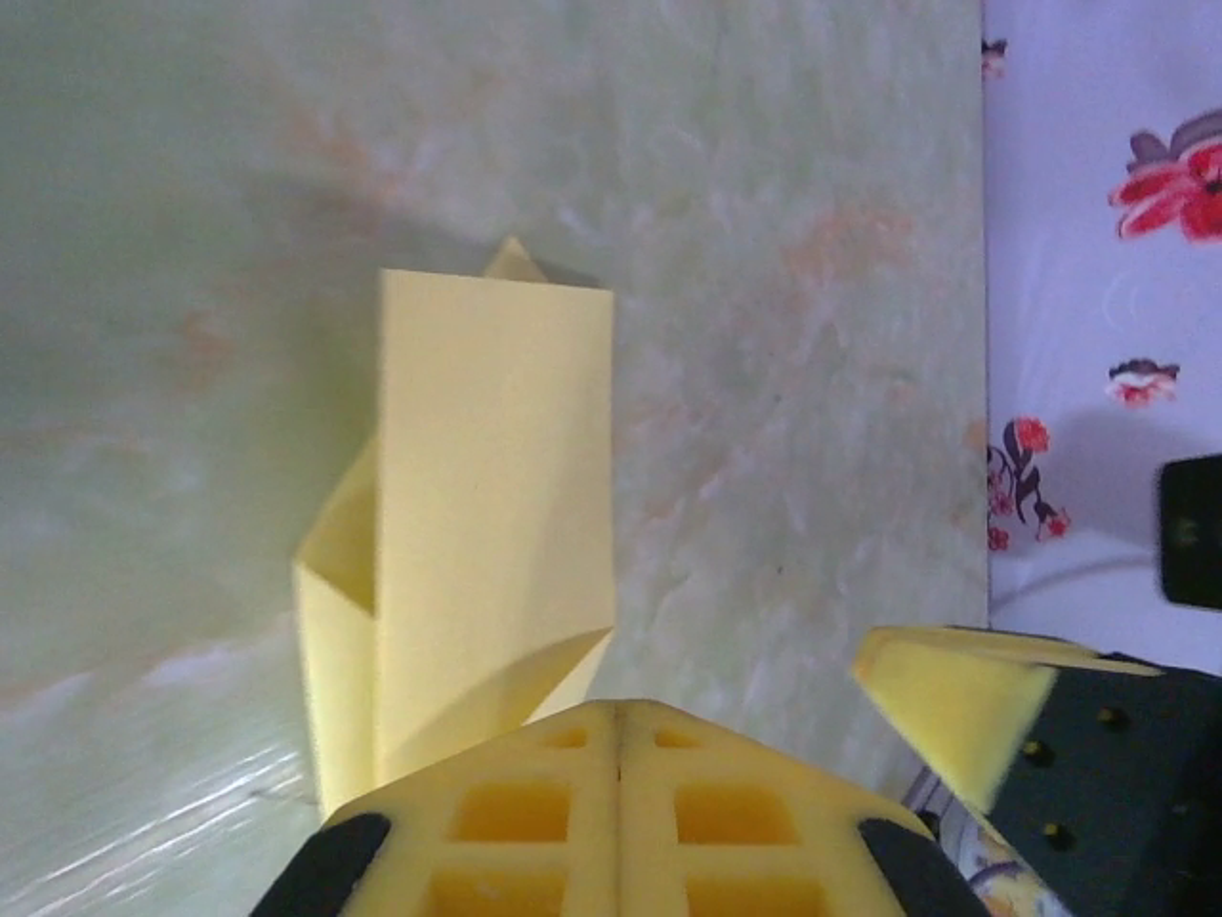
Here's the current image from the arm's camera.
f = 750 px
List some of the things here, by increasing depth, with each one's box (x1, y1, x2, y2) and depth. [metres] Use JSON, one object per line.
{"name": "folded yellow paper", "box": [294, 241, 615, 814], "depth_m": 0.168}
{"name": "white floral cloth", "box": [981, 0, 1222, 672], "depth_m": 0.527}

